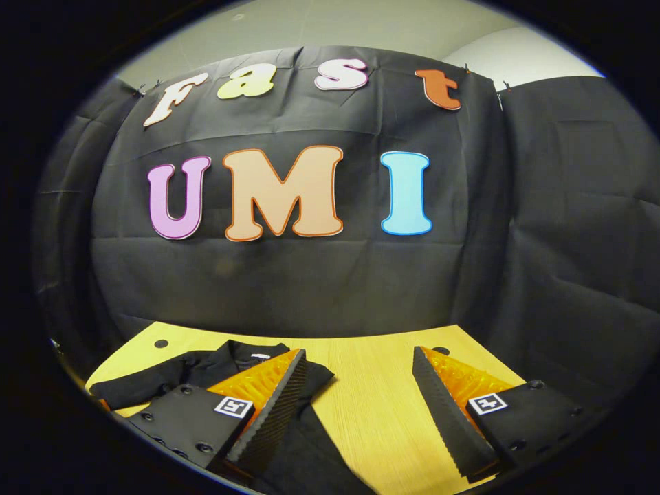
Between the booth wall at pixel <305, 289> and the counter at pixel <373, 399>, the nearer to the camera turns out to be the counter.
The depth at the garment at pixel <194, 374> is 14.1 inches.
The camera sees the spot at <414, 306> at a depth of 25.4 inches.
The estimated depth of the spot at <302, 111> from the camera is 23.7 inches.
Along the camera's viewing axis, the spot at <531, 358> is 19.4 inches out.
The depth of the spot at <285, 265> is 24.9 inches.
